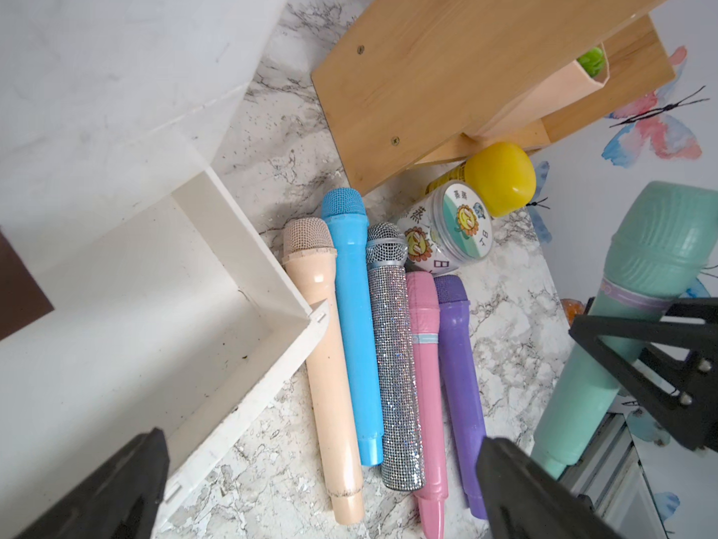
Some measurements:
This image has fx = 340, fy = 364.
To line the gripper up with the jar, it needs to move 12 cm right.
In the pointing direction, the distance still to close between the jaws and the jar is 23 cm.
